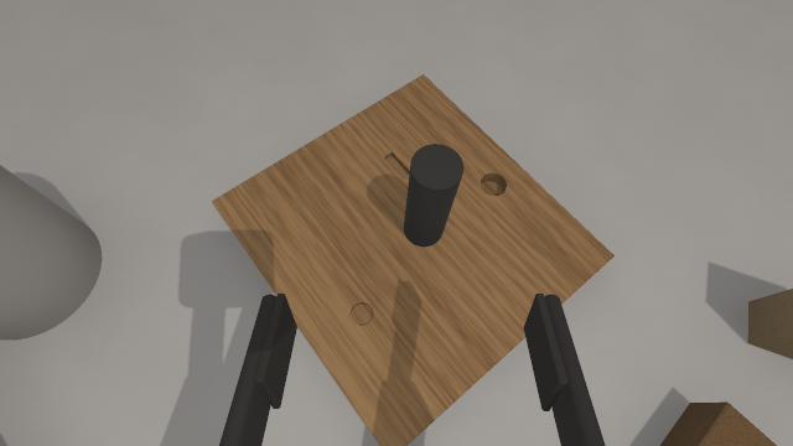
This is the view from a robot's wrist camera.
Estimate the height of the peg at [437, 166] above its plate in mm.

63

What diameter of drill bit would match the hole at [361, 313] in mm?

12

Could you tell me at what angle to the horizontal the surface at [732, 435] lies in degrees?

0

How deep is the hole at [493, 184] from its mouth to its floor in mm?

10

